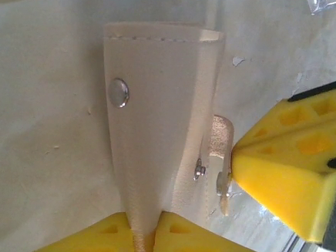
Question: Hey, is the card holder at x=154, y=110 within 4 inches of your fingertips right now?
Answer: yes

